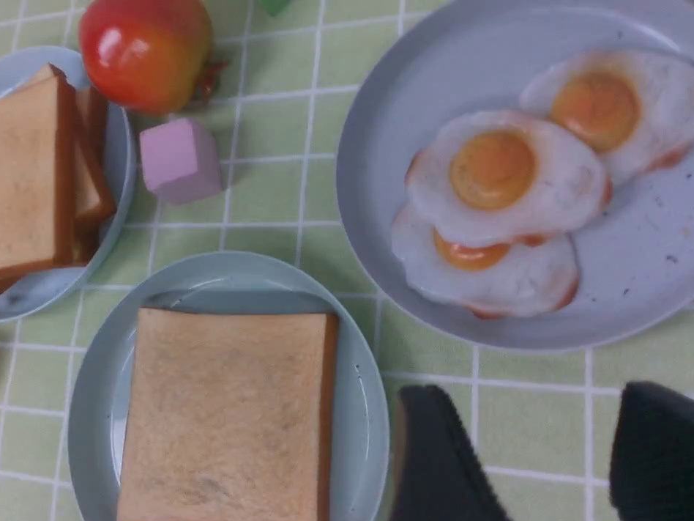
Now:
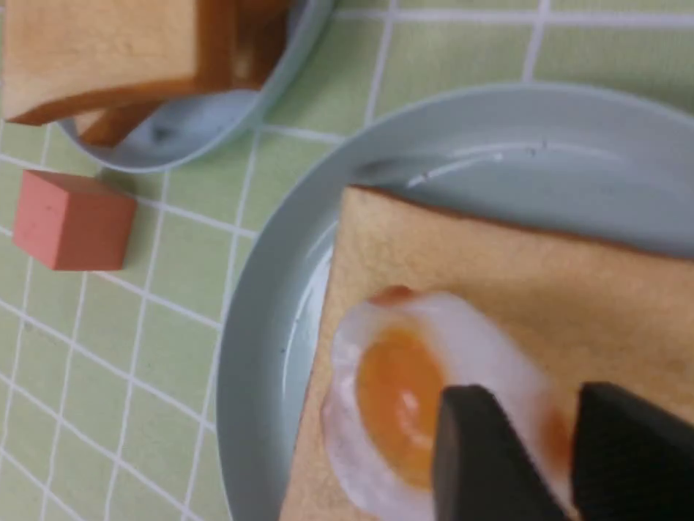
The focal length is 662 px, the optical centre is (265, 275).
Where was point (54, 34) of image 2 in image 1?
out of view
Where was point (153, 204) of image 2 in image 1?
[8, 345]
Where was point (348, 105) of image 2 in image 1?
[136, 270]
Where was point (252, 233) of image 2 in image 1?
[83, 348]
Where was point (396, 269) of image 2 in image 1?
[169, 345]
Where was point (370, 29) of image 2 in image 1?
[144, 231]
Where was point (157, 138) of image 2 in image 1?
[11, 301]
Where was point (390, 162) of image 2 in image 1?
[162, 294]
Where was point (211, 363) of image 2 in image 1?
[59, 440]
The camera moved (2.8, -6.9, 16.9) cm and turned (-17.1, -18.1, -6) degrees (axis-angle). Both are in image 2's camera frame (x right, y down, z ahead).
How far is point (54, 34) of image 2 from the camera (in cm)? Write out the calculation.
Same point in image 1: out of view, so can't triangulate
Depth ≈ 24.0 cm
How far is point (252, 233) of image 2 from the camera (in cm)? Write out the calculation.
Same point in image 1: (83, 348)
Lens distortion: small
Corrected for the turn = (83, 348) rotated by (17.1, 18.1, 6) degrees = (301, 140)
Shift in y = 140 - 233 = -93 px
Pixels from centre = 140 - 275 = -135 px
Depth = (focal length × move down - pixels from centre × move ahead) / shift = (662 × (-6.9) - (-135) × 16.9) / (-93) = (-4567.8 - (-2281.5)) / (-93) = -2286.3 / (-93) = 24.6 cm
